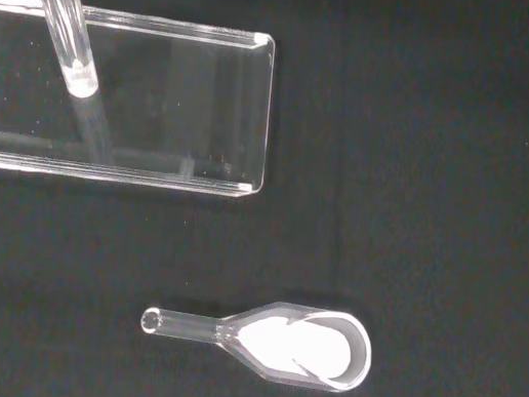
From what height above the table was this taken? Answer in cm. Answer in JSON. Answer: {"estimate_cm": 30.6}
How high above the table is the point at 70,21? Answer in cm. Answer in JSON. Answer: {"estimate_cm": 7.3}
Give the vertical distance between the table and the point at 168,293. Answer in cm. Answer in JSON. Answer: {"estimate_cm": 0.0}
